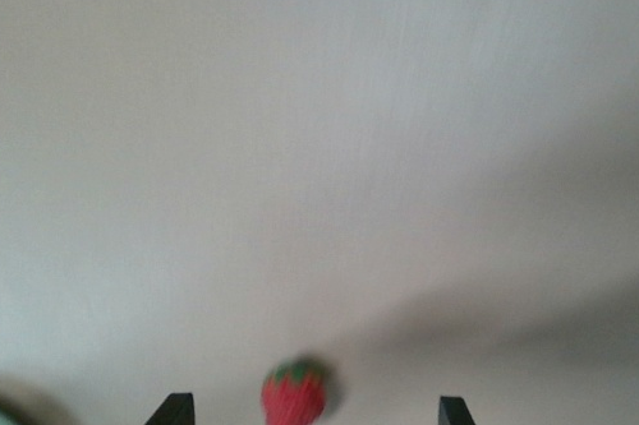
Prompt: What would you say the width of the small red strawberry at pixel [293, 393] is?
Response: 0.041 meters

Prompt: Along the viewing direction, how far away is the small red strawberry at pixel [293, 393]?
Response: About 0.246 meters from the camera.

